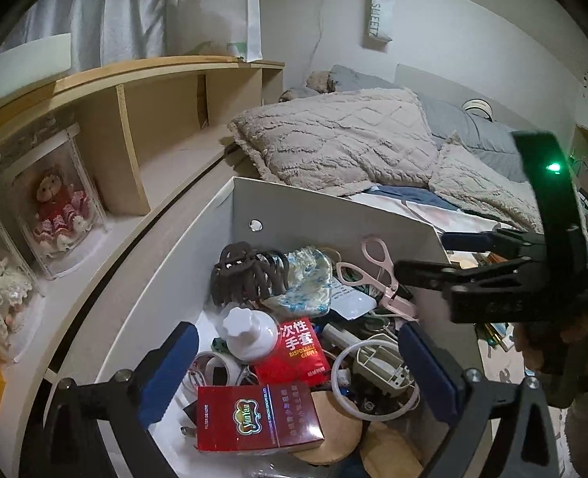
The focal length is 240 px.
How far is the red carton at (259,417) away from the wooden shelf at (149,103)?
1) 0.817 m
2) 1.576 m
1) 0.817 m
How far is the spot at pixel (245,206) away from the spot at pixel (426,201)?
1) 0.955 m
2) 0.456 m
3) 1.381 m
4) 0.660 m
2) 0.456 m
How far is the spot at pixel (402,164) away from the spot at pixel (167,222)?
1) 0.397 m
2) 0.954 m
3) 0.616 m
3) 0.616 m
